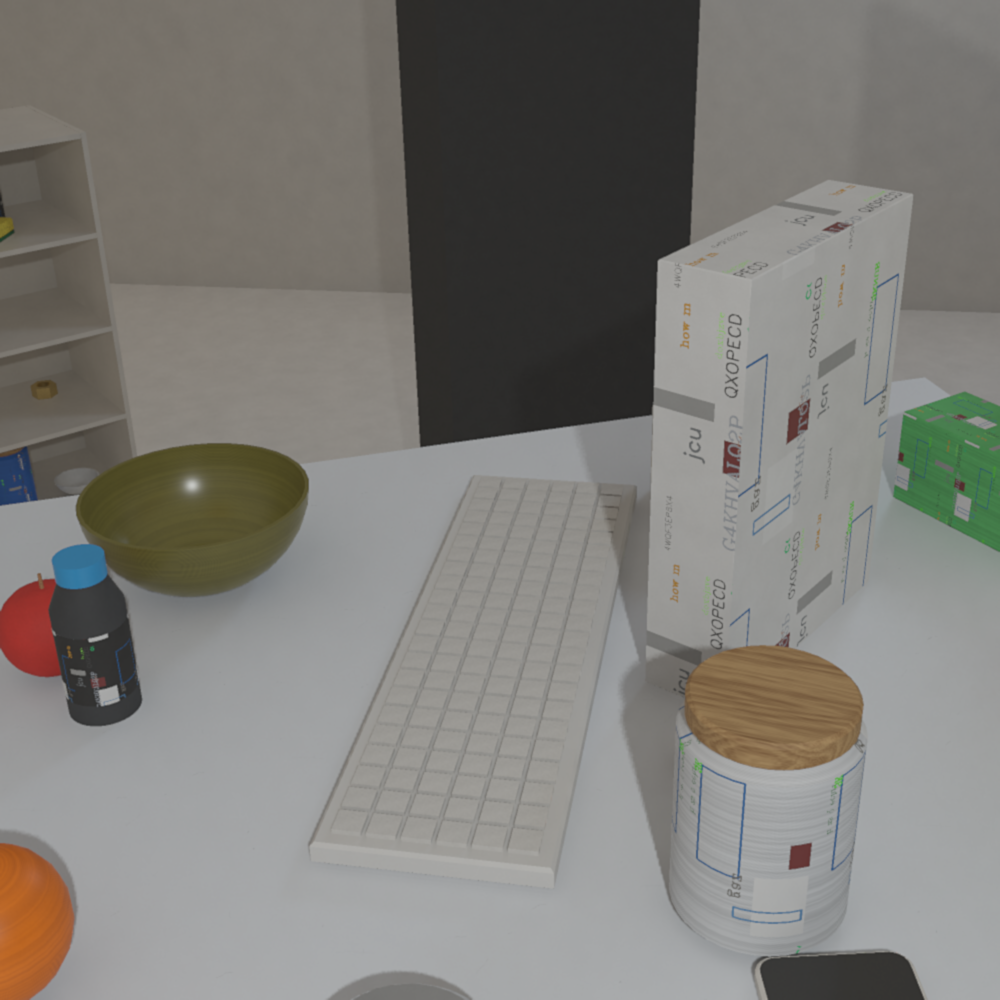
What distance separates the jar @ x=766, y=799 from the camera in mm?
631 millimeters.
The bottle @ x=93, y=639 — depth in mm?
Estimated at 830 millimeters.
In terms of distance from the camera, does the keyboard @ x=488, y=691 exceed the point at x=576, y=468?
Nope
